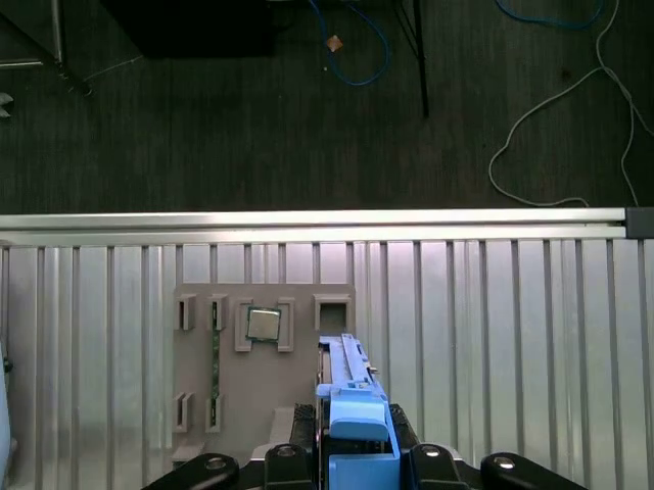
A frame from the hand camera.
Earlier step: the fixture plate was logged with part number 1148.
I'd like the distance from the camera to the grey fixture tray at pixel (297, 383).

About 457 mm from the camera.

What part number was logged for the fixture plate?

The fixture plate was logged with part number 1148.

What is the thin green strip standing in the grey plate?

Probably a RAM module.

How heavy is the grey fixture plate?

Can't tell from the photo.

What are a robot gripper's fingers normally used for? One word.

Grasping

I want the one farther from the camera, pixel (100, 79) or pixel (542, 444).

That's pixel (100, 79).

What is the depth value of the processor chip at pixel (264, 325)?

It's 446 mm away.

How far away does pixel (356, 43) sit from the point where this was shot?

Close to 1318 mm.

